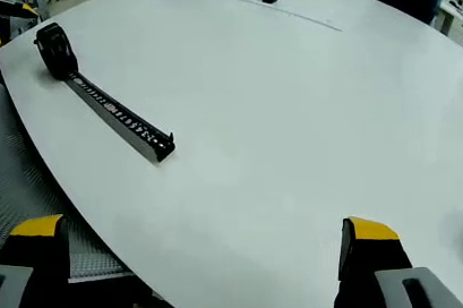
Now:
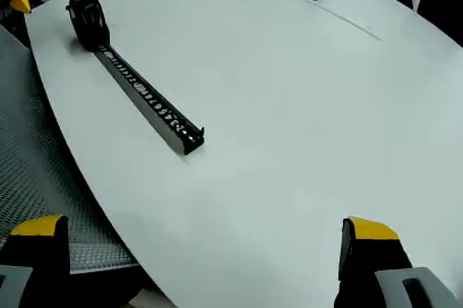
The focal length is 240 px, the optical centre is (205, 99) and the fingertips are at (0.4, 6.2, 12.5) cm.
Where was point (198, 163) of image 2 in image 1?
[172, 169]
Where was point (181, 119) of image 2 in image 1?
[151, 129]
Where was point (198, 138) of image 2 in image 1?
[169, 144]
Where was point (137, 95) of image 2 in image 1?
[108, 114]
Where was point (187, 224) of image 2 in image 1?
[169, 227]
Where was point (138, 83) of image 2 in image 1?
[108, 103]
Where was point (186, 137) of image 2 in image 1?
[157, 145]
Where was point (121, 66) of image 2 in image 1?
[91, 90]
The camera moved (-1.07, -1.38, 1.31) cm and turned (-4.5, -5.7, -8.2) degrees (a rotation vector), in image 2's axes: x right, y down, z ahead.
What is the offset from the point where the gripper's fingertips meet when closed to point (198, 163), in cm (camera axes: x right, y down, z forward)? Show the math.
Match in image 1: (172, 169)
Lens distortion: small
Corrected for the turn = (172, 169) rotated by (4.5, 5.7, 8.2) degrees = (188, 145)
Parallax in y = 145 - 163 = -18 px
Pixels from centre = 145 - 99 = 46 px
Depth = (focal length · move down - pixels from centre · move ahead) / parallax = (240 · (-1.38) - 46 · 1.31) / (-18) = (-331.2 - 60.26) / (-18) = -391.46 / (-18) = 21.7 cm
Right of the camera = (x - centre x) · depth / focal length = (198 - 205) · 21.7 / 240 = -0.6 cm
Down from the camera = (y - centre y) · depth / focal length = (163 - 99) · 21.7 / 240 = 5.8 cm
Offset = (right, down, depth) - fingertips = (-0.6, 5.8, 21.7) - (0.4, 6.2, 12.5) = (-1.0, -0.4, 9.2) cm
Would closing now pinch that exact spot? no
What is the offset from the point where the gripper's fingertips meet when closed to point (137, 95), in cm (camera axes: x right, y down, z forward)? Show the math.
Match in image 1: (108, 114)
Lens distortion: small
Corrected for the turn = (108, 114) rotated by (4.5, 5.7, 8.2) degrees = (135, 83)
Parallax in y = 83 - 95 = -12 px
Pixels from centre = 83 - 99 = -16 px
Depth = (focal length · move down - pixels from centre · move ahead) / parallax = (240 · (-1.38) - (-16) · 1.31) / (-12) = (-331.2 - (-20.96)) / (-12) = -310.24 / (-12) = 25.9 cm
Right of the camera ≈ -7.5 cm
Down from the camera ≈ -0.5 cm
Offset = (right, down, depth) - fingertips = (-7.5, -0.5, 25.9) - (0.4, 6.2, 12.5) = (-7.9, -6.7, 13.4) cm
Would closing now pinch that exact spot? no
